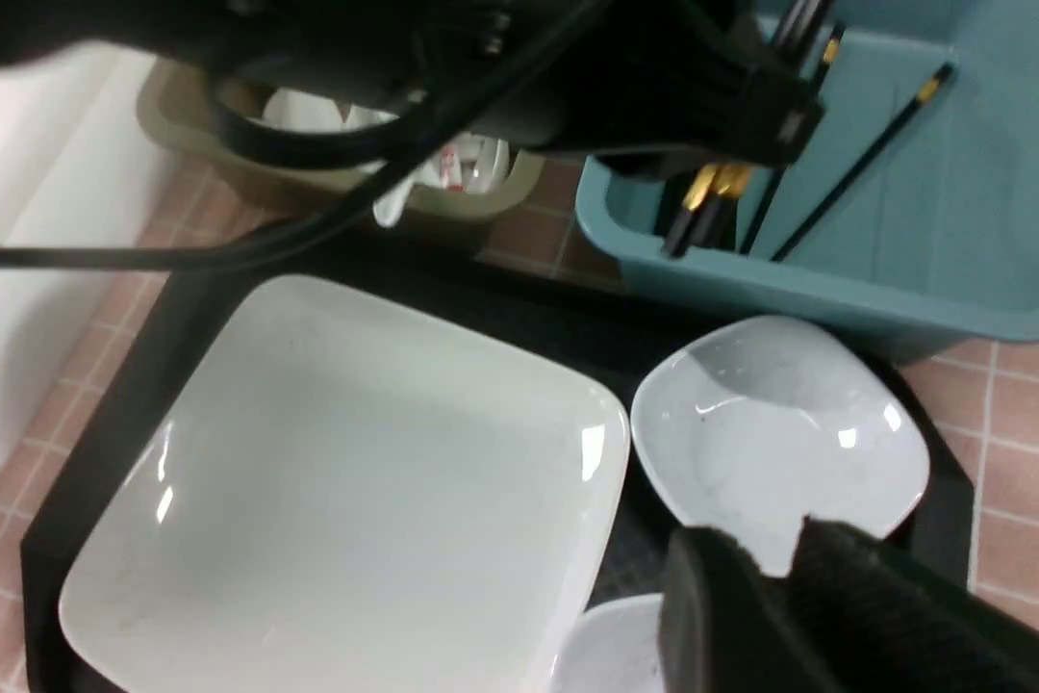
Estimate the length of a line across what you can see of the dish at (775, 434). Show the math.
True span ≈ 12.8 cm
Edge pixels: (671, 511), (880, 383)
Span in pixels = sqrt((880 - 671)^2 + (511 - 383)^2) = 245 px
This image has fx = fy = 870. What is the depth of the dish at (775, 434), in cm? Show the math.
Depth = focal length * true span / span in pixels = 870 * 12.8 / 245 = 45.5 cm
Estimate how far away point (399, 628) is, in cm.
43.3
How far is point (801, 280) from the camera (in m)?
0.407
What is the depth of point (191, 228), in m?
0.556
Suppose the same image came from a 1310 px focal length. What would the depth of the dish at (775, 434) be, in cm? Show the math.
Depth = focal length * true span / span in pixels = 1310 * 12.8 / 245 = 68.4 cm
